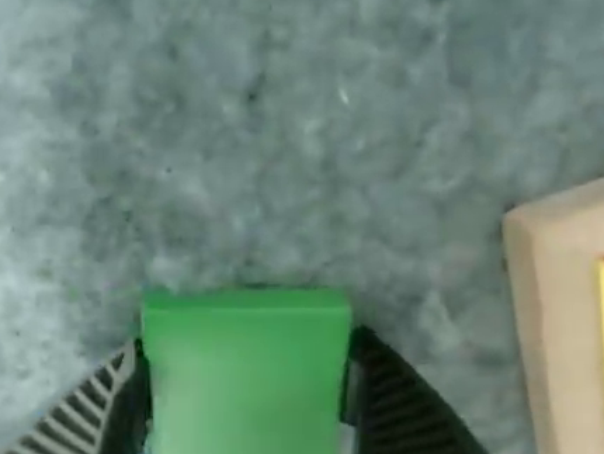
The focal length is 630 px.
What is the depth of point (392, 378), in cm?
11.0
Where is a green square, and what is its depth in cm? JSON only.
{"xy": [246, 383], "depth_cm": 11.8}
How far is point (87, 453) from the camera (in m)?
0.096
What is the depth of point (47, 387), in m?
0.122
